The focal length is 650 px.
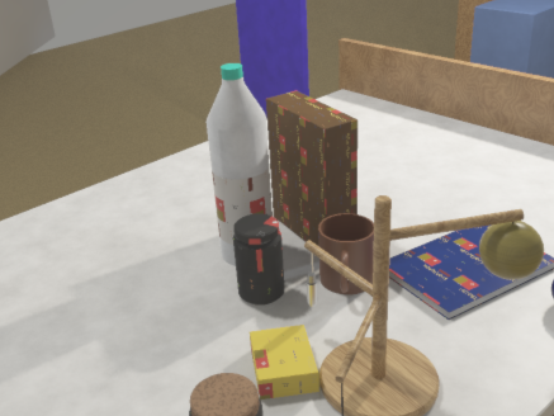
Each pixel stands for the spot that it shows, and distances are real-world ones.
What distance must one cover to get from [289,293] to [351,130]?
25.6 centimetres

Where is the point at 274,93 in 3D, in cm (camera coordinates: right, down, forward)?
(-1.1, -49.7, 282.0)

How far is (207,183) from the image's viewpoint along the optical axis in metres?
1.294

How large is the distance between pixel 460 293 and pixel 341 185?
0.229 m

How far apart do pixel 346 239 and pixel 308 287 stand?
18.3 centimetres

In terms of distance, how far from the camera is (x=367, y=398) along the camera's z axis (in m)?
0.755

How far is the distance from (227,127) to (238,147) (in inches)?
1.34

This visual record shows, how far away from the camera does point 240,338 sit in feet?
2.884

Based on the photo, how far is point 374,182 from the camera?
1258 millimetres

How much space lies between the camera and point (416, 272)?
970 mm

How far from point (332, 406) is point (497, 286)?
32.1cm

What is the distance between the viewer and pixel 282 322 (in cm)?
90.3

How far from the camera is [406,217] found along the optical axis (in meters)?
1.135

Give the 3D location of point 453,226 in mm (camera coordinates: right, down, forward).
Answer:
(184, 19, 693)

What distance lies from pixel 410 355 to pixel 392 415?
0.102m

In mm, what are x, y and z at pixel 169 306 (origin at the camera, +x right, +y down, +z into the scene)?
(-158, 144, 948)

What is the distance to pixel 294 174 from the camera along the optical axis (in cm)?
104.4

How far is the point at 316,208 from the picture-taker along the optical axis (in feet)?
3.331
